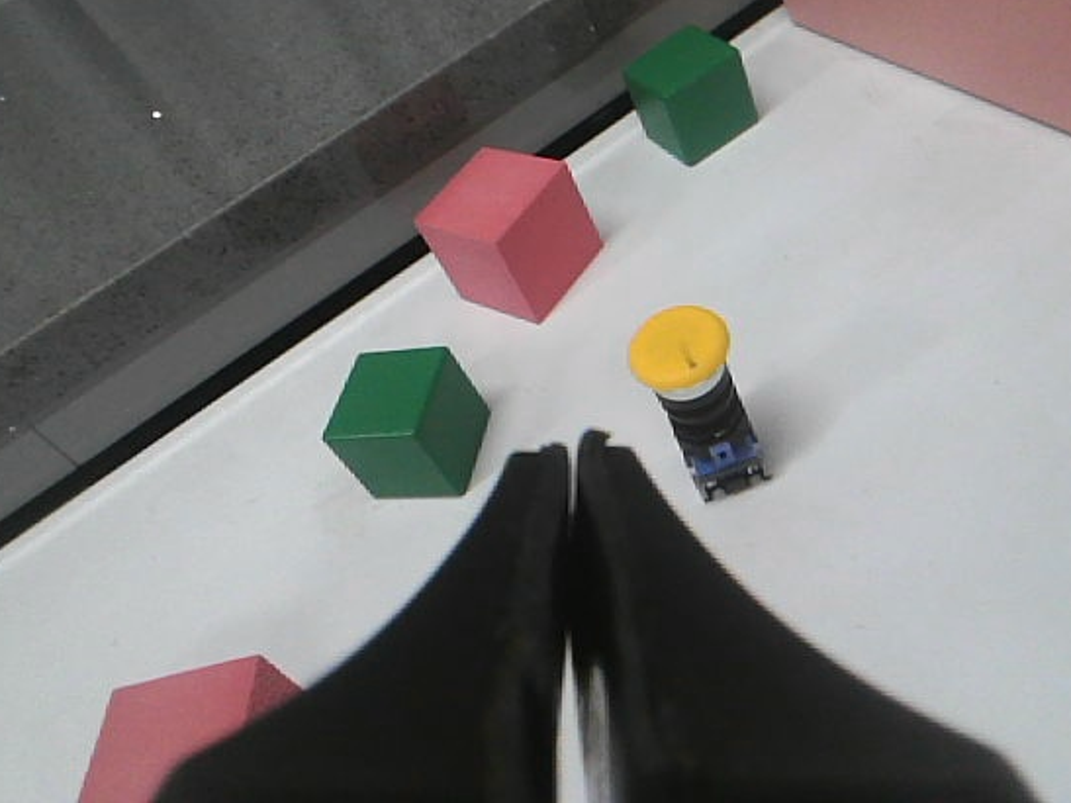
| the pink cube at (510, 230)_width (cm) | 8.1 |
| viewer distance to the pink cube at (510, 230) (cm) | 45.6 |
